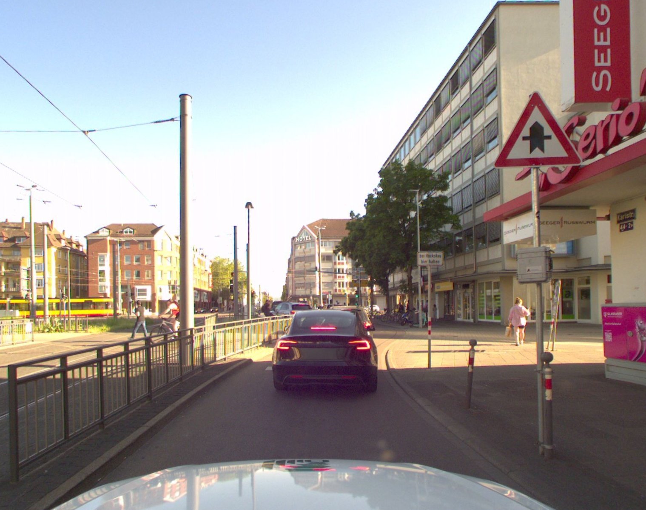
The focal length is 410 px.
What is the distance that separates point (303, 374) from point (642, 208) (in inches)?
260

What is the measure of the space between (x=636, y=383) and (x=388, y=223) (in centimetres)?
2176

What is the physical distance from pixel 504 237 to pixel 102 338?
56.2 ft

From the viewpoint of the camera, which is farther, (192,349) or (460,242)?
(460,242)

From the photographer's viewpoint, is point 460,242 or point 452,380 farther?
point 460,242

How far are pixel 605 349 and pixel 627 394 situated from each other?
172 cm

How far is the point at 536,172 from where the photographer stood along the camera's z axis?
440cm

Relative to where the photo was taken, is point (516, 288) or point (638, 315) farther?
point (516, 288)

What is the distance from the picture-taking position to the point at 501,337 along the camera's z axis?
18432 mm

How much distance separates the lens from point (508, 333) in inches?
598

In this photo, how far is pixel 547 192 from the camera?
25.6 ft

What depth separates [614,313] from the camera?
7841mm

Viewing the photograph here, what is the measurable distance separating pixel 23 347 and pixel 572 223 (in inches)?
660

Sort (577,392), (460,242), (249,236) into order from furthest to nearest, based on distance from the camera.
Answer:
(460,242) → (249,236) → (577,392)

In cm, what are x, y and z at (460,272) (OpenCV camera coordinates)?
(1046, 147, 3296)

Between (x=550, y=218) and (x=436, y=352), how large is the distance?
5.45 m

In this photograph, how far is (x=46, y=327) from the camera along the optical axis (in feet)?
68.5

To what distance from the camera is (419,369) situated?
9163 mm

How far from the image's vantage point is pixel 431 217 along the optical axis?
28423 millimetres

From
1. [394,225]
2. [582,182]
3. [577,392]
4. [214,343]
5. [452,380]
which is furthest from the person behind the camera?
[394,225]

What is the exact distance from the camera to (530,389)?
22.8 feet

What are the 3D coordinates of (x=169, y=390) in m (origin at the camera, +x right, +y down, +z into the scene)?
(-2.55, 2.21, 6.41)

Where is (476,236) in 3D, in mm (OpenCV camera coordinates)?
(10577, -1092, 30380)
